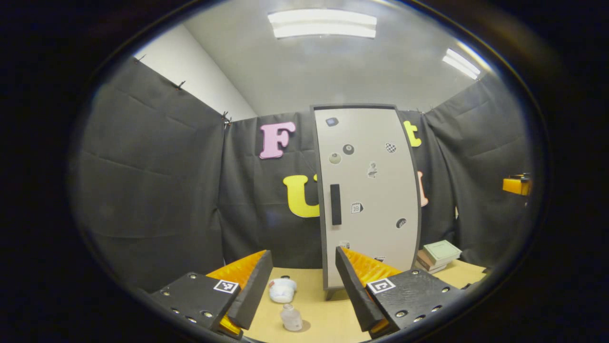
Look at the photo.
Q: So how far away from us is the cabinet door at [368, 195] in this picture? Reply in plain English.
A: Maybe 540 millimeters.
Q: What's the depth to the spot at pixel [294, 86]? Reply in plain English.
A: Roughly 2590 millimeters.
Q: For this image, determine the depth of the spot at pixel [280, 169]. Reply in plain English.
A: Roughly 1227 millimeters.
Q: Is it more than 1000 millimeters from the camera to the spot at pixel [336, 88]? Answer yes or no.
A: Yes
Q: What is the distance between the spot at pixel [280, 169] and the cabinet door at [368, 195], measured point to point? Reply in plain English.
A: Roughly 827 millimeters in a straight line.
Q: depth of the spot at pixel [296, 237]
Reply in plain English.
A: Roughly 1044 millimeters.
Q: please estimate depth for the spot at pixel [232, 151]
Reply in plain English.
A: Looks like 1323 millimeters.
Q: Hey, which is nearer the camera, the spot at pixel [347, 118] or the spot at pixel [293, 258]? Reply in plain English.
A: The spot at pixel [347, 118], by the look of it.
